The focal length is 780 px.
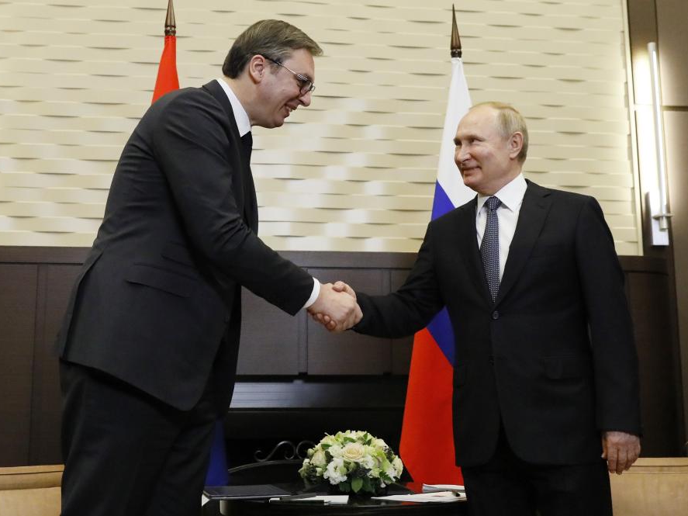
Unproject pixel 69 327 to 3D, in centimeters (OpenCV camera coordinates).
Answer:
(-65, 16, 184)

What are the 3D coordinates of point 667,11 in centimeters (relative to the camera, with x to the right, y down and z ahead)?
(190, -145, 462)

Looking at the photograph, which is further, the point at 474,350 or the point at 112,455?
the point at 474,350

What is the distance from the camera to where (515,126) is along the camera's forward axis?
2.60m

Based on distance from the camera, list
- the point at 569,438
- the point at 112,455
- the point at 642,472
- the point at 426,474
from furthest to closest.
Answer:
the point at 426,474 → the point at 642,472 → the point at 569,438 → the point at 112,455

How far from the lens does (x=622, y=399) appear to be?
2.14m

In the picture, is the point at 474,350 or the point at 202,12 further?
the point at 202,12

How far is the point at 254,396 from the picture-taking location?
12.8ft

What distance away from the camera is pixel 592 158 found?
15.1 ft

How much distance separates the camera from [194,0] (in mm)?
4397

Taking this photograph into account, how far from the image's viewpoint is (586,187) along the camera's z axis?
4.56 m

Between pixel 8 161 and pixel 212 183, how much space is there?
2.64 meters

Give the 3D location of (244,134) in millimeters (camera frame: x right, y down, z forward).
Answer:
(-283, -352, 2235)

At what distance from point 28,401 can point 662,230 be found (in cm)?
347

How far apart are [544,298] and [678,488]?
934 mm

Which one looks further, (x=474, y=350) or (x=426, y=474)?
(x=426, y=474)

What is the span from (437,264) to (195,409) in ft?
3.18

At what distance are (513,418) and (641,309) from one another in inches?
91.0

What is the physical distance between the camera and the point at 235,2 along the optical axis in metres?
4.42

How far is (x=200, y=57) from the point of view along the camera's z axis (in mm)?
4339

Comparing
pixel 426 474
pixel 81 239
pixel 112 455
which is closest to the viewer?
pixel 112 455

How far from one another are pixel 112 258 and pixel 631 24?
385cm

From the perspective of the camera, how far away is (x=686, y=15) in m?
4.64
